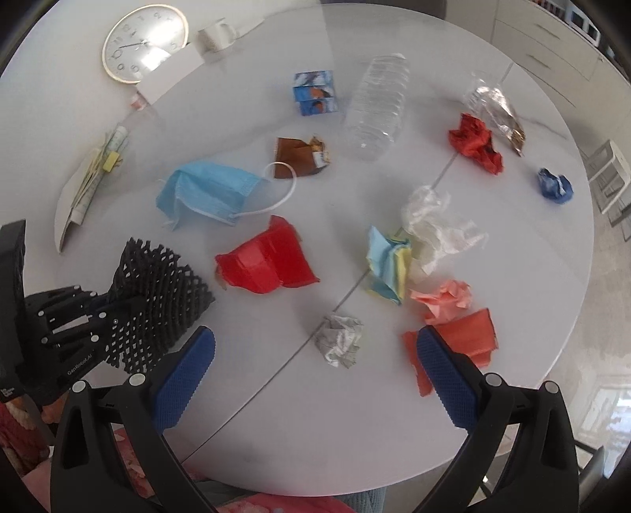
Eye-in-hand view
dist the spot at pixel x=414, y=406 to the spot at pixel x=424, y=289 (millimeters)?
around 104 millimeters
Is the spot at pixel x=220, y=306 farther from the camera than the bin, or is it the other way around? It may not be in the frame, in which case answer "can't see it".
can't see it
